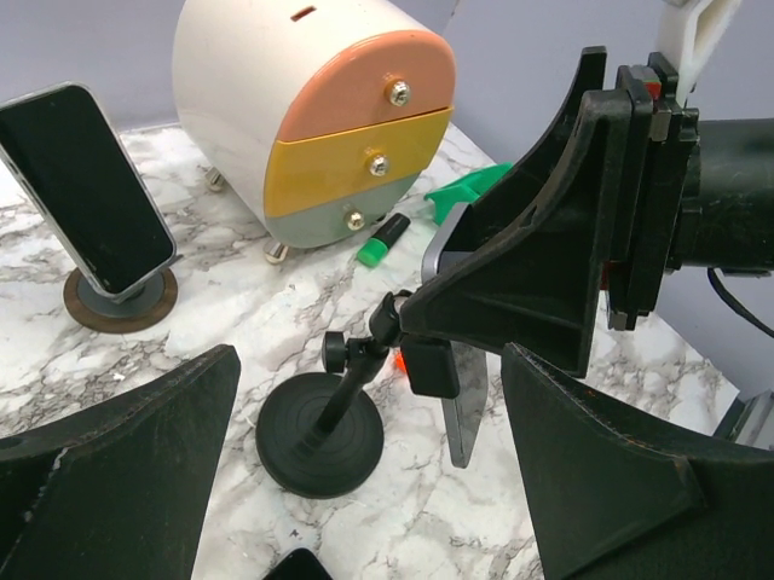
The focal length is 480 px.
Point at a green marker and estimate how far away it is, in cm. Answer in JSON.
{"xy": [388, 235], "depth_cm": 58.8}
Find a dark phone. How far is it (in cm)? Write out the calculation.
Position in the image: (65, 156)
Edge pixels: (43, 212), (130, 161)
Size in the image = √((130 − 43)² + (212 − 161)²) = 101 px
Physical size ≈ 7.4 cm
Depth = focal length × physical size / size in the image = 480 × 7.4 / 101 = 35.2 cm
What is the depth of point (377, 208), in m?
0.554
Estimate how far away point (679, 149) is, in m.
0.141
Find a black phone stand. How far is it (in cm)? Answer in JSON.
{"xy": [109, 317], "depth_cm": 41.6}
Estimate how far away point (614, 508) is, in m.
0.075
